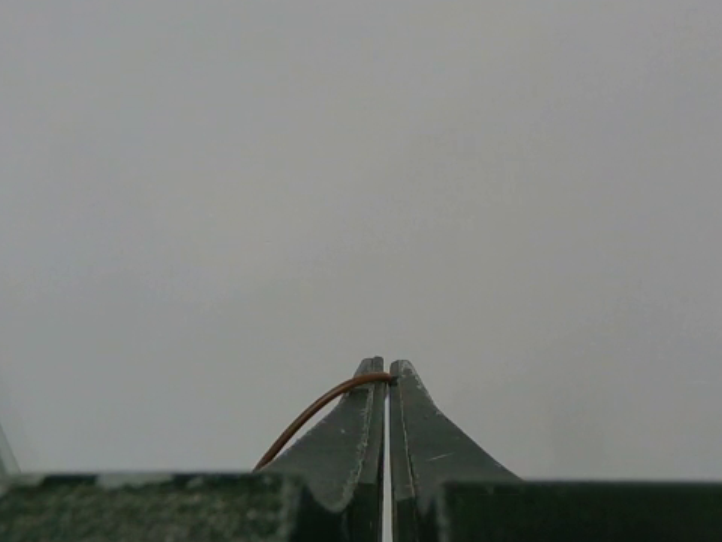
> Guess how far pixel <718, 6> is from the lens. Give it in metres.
0.233 m
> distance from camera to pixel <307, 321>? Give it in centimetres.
38.0 cm
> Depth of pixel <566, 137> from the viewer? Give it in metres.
0.275 m
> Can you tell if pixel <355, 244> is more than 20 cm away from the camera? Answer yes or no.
yes
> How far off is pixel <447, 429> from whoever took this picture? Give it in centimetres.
9.5 cm
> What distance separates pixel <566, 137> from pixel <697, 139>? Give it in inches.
2.2 in
